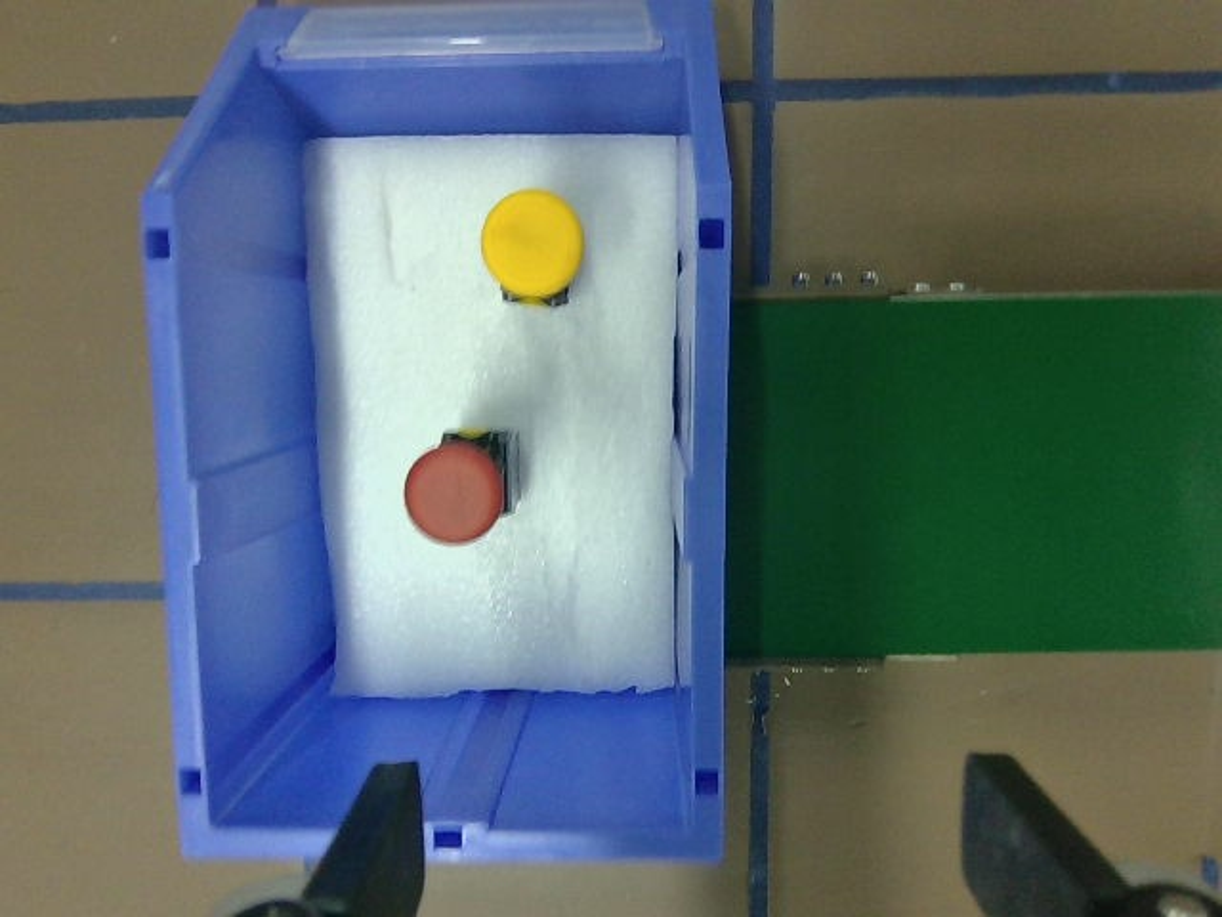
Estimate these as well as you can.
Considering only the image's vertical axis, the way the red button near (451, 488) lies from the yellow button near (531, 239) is down.
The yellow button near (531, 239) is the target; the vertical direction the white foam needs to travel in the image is up.
